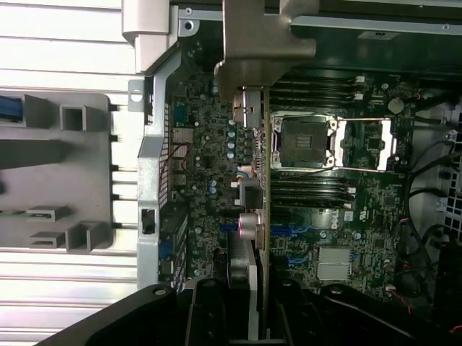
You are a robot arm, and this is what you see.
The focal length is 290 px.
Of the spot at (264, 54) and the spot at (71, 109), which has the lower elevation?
the spot at (71, 109)
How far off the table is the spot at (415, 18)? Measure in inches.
6.4 inches
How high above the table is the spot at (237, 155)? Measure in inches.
0.6 inches
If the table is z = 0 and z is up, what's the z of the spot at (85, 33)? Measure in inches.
0.0 inches
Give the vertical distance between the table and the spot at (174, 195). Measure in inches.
1.6 inches
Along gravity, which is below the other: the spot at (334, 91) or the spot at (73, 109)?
the spot at (334, 91)
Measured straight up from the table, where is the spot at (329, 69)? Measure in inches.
0.7 inches
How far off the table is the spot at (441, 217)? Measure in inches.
0.0 inches
